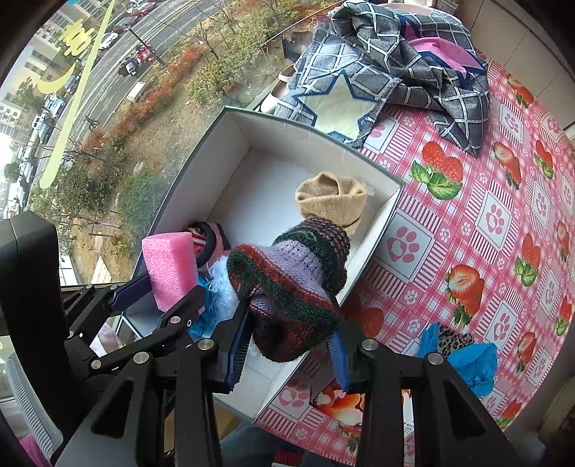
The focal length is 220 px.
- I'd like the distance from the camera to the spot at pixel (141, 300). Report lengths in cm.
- 22.9 cm
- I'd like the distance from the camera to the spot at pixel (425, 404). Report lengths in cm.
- 4.7 cm
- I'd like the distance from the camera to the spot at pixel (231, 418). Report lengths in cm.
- 71.8 cm
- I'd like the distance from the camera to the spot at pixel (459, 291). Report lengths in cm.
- 23.6 cm
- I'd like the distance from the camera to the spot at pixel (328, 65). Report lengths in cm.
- 25.4 cm
